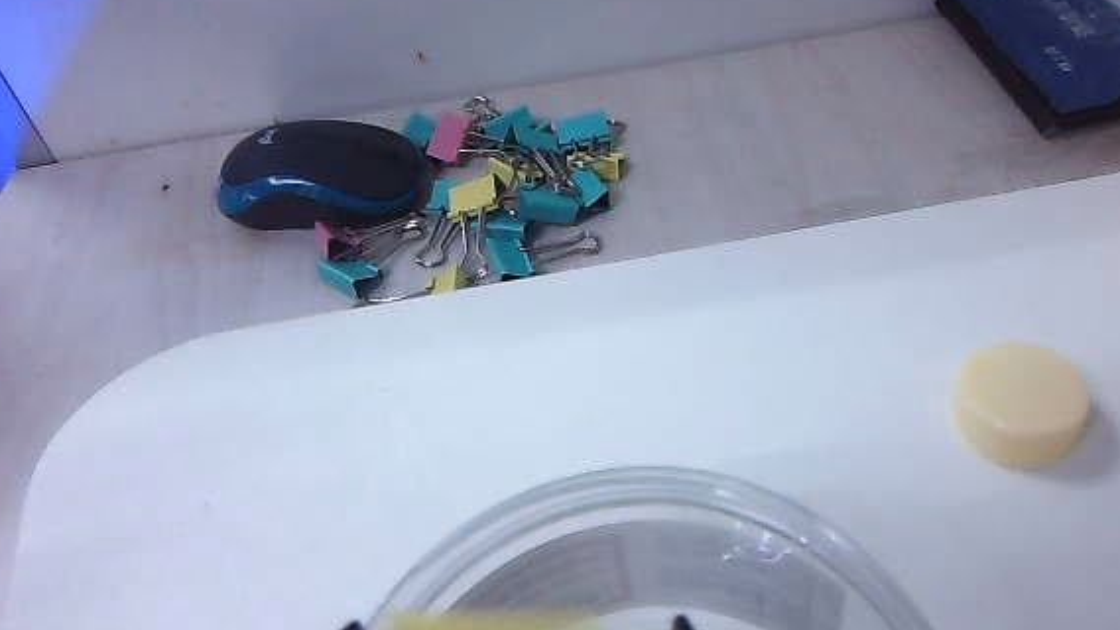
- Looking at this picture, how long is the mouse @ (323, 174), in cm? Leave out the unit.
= 9.9
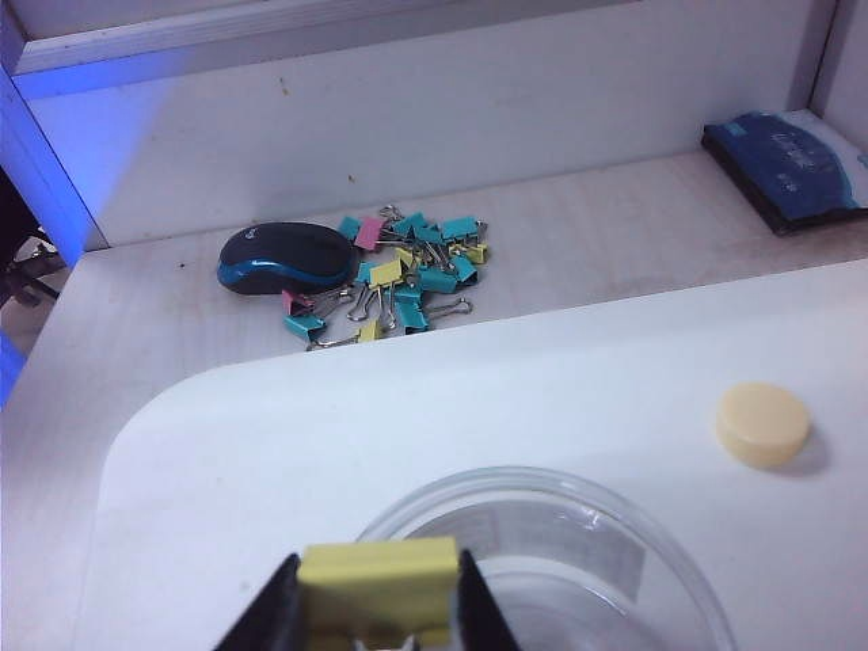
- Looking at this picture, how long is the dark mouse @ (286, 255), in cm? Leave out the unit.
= 9.9
